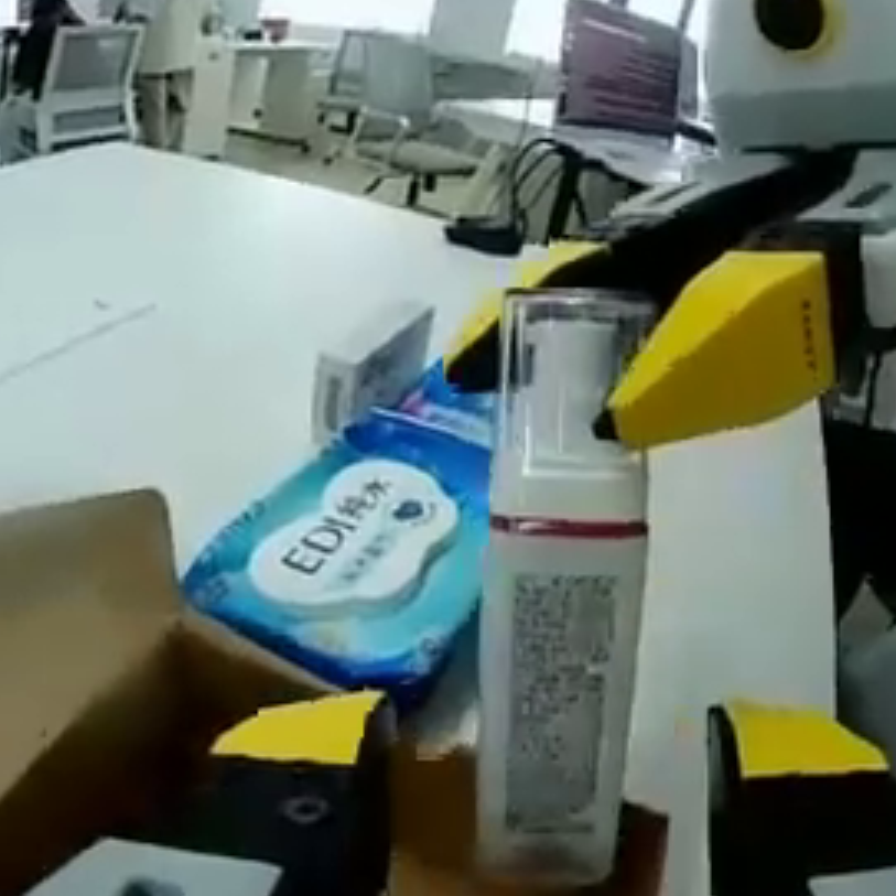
Reading the scene left to right like a line of text, which comes first, the bottle at (557, 596) or the wipes pack?
=> The wipes pack.
The arm sets a ruler down so it separates the bottle at (557, 596) from the wipes pack. Which side of the ruler is the wipes pack on in the image, right or left?
=> Left.
If someone wrongly assumed the wipes pack and the bottle at (557, 596) were equally far from the camera, would they underestimate or overestimate how big the wipes pack is compared with the bottle at (557, 596)?
=> Underestimate.
If the only one of the wipes pack and the bottle at (557, 596) left unmoved is the one nearest the lens, is the wipes pack left unmoved?
=> No.
